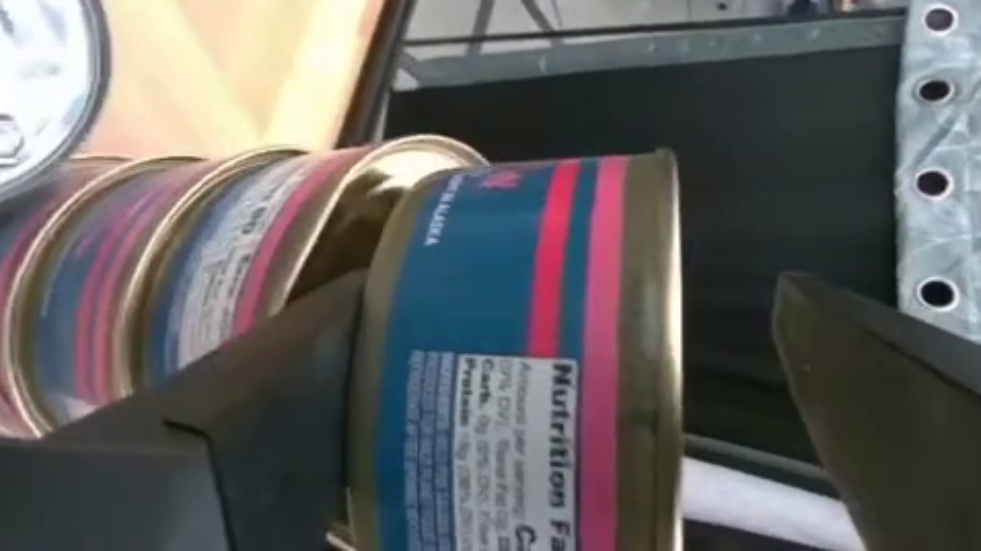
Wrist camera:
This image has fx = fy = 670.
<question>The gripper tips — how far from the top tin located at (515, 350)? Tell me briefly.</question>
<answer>Looks like 3.0 cm.</answer>
